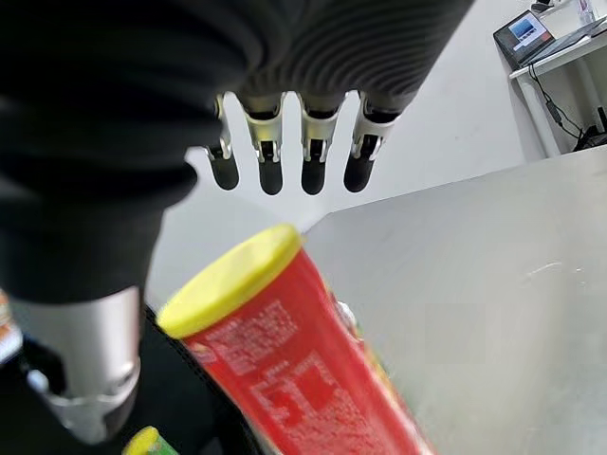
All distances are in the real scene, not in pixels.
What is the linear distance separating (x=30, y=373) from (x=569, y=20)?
5.475ft

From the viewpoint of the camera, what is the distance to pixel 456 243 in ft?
1.25

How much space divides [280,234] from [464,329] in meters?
0.24

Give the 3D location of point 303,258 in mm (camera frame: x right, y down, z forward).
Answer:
(5, 6, 104)

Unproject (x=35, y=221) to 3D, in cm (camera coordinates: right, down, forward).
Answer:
(-4.1, -0.3, 4.9)

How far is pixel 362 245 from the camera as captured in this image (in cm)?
55.3

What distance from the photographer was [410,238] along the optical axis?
18.33 inches

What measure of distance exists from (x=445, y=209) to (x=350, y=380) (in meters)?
0.43

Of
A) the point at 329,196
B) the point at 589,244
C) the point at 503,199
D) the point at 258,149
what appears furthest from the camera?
the point at 329,196

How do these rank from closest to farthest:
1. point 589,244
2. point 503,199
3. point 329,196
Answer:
point 589,244, point 503,199, point 329,196

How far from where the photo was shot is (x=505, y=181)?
1.416ft

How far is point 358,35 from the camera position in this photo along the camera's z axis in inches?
2.44

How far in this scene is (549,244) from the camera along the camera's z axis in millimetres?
289

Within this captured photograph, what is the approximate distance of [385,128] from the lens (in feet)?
0.43

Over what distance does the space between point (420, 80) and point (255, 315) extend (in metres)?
0.09

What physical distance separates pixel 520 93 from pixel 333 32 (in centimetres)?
156.4

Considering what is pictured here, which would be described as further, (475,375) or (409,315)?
(409,315)

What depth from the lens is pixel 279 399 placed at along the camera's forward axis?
106 mm

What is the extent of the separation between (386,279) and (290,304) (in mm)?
345

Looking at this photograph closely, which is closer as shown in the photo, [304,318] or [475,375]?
[304,318]

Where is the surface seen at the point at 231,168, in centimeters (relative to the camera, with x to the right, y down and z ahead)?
(-3.2, -4.2, 16.9)

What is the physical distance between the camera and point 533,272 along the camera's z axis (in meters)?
0.27

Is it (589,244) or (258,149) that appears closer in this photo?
(258,149)
